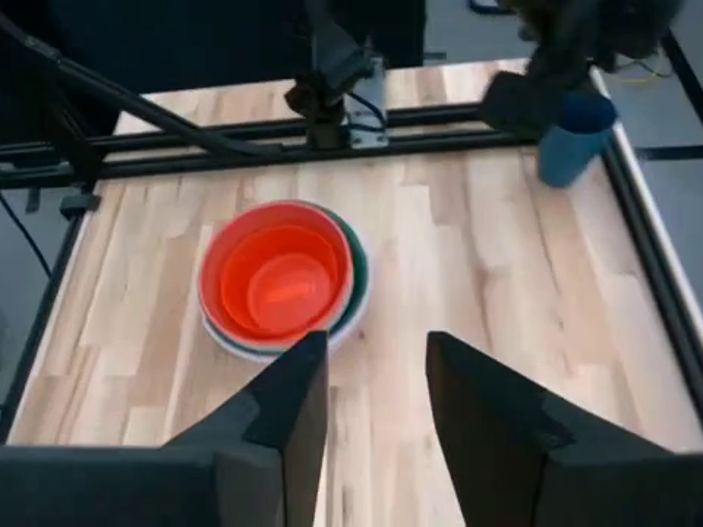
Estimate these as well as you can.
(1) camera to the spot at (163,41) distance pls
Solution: 129.8 cm
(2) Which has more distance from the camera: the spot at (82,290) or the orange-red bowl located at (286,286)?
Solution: the spot at (82,290)
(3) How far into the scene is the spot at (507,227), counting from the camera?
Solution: 60.0 cm
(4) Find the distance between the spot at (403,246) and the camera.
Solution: 59.9 cm
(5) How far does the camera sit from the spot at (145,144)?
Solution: 71.5 cm
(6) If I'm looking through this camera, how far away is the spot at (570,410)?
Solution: 7.0 cm
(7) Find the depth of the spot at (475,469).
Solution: 7.9 cm
